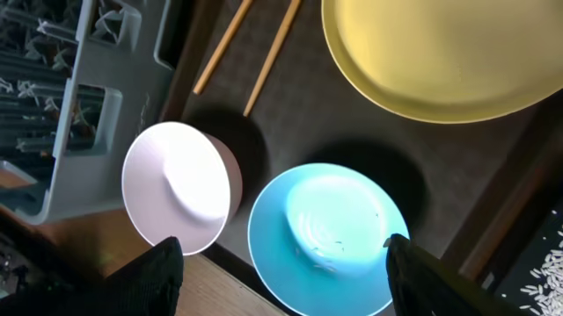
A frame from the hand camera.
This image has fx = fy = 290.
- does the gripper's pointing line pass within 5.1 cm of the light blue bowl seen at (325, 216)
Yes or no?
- no
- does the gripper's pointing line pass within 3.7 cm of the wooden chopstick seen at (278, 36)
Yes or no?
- no
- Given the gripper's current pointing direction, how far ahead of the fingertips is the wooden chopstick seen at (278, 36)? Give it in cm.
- 20.4 cm
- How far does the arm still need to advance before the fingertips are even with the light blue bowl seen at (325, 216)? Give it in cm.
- 13.4 cm
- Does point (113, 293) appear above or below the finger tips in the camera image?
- below
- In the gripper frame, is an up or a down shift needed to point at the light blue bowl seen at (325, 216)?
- down
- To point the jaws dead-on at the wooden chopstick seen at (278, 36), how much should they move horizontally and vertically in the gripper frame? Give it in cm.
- left: 0.2 cm, up: 6.4 cm
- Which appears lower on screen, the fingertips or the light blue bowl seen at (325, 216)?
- the fingertips
